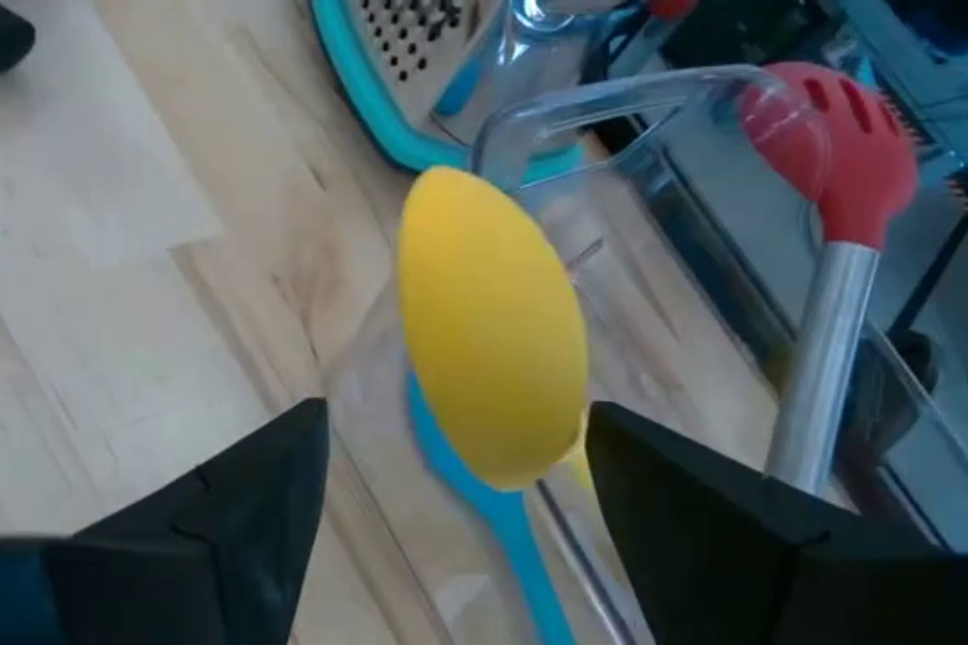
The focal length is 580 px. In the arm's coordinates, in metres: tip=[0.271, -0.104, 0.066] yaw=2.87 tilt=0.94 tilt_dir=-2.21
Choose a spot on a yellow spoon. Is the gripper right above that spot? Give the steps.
Yellow spoon: at (493, 350)
Where the gripper would land: (462, 424)
Offset right in the image ≈ -0.013 m (measured in the arm's xy plane; from this camera angle, the point appears right of the landing spot)
Offset up in the image ≈ 0.001 m
Image right, in the arm's axes = (cos(yaw), sin(yaw)) = (cos(2.87), sin(2.87)) = (-0.963, 0.268)
Image up, in the arm's axes = (-sin(yaw), cos(yaw)) = (-0.268, -0.963)
Move = offset right × image right + offset up × image up = -0.013 × (-0.963, 0.268) + 0.001 × (-0.268, -0.963) = (0.012, -0.004) m
New position = tip + move = (0.271, -0.104) + (0.012, -0.004) = (0.283, -0.108) m
Distance to move = √(0.012² + (-0.004)²) = 0.013 m
Lined up (within 0.02 m)? 0.013 < 0.02, so yes
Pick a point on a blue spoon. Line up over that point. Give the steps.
Blue spoon: at (504, 520)
Where the gripper would land: (462, 424)
Offset right in the image ≈ 0.066 m
Offset up in the image ≈ 0.001 m
Image right, in the arm's axes = (cos(yaw), sin(yaw)) = (cos(2.87), sin(2.87)) = (-0.963, 0.268)
Image up, in the arm's axes = (-sin(yaw), cos(yaw)) = (-0.268, -0.963)
Move = offset right × image right + offset up × image up = 0.066 × (-0.963, 0.268) + 0.001 × (-0.268, -0.963) = (-0.064, 0.017) m
New position = tip + move = (0.271, -0.104) + (-0.064, 0.017) = (0.207, -0.087) m
Distance to move = √((-0.064)² + 0.017²) = 0.066 m
Lined up before moving (within 0.02 m)? 0.066 ≥ 0.02, so no
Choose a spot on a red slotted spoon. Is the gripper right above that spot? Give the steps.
Red slotted spoon: at (834, 128)
Where the gripper would land: (462, 424)
Offset right in the image ≈ 0.145 m
Offset up in the image ≈ 0.123 m
Image right, in the arm's axes = (cos(yaw), sin(yaw)) = (cos(2.87), sin(2.87)) = (-0.963, 0.268)
Image up, in the arm's axes = (-sin(yaw), cos(yaw)) = (-0.268, -0.963)
Move = offset right × image right + offset up × image up = 0.145 × (-0.963, 0.268) + 0.123 × (-0.268, -0.963) = (-0.173, -0.080) m
New position = tip + move = (0.271, -0.104) + (-0.173, -0.080) = (0.098, -0.184) m
Distance to move = √((-0.173)² + (-0.080)²) = 0.191 m
Lined up (within 0.02 m)? 0.191 ≥ 0.02, so no
